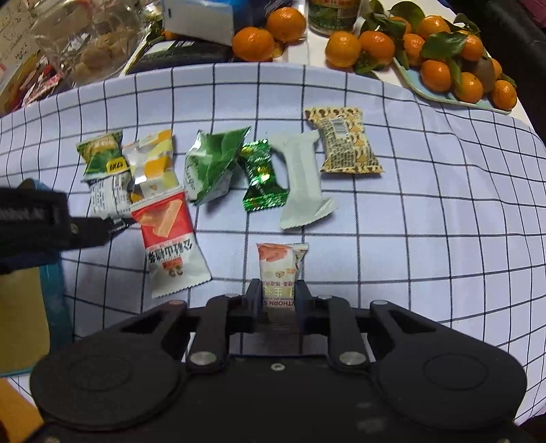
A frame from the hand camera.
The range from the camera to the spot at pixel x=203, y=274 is 0.177 m.
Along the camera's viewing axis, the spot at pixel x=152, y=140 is 0.200 m out.
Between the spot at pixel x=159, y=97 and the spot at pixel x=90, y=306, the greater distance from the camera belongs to the spot at pixel x=159, y=97.
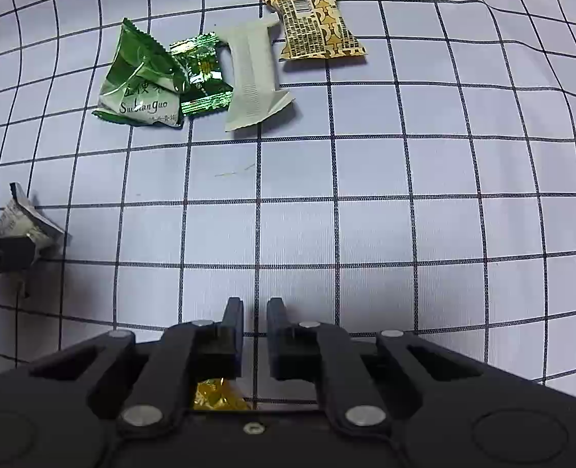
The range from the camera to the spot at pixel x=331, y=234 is 0.198 m.
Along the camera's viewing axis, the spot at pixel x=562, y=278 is 0.181 m out.
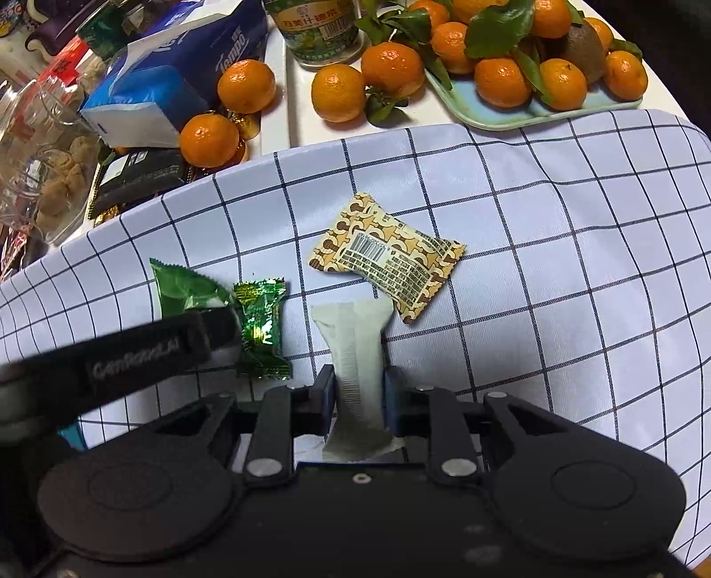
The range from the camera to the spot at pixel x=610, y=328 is 0.153 m.
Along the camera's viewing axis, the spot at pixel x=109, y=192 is 0.220 m out.
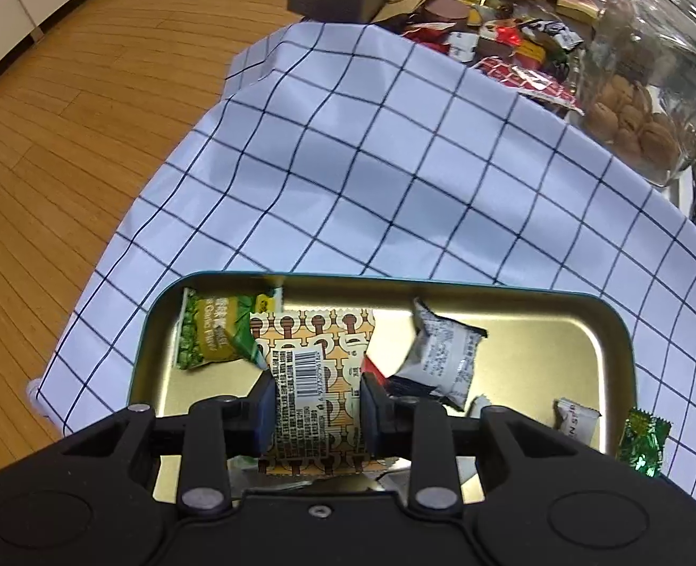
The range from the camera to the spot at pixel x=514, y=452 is 0.073 m.
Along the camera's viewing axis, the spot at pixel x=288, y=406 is 0.143 m out.
